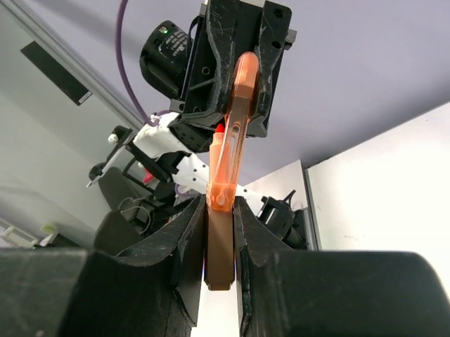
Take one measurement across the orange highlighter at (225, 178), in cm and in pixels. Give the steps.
True span ≈ 11.7 cm
Edges: (212, 289), (240, 57)
Span in the image = √((240 − 212)² + (289 − 57)²) = 234 px
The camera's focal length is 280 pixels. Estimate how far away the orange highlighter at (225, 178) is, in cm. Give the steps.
Depth = focal length × true span / span in the image = 280 × 11.7 / 234 = 14.0 cm
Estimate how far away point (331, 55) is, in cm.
64.9
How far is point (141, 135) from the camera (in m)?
0.50
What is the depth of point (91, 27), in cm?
63.8
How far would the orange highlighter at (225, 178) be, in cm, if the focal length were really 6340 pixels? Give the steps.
Depth = focal length × true span / span in the image = 6340 × 11.7 / 234 = 317.0 cm
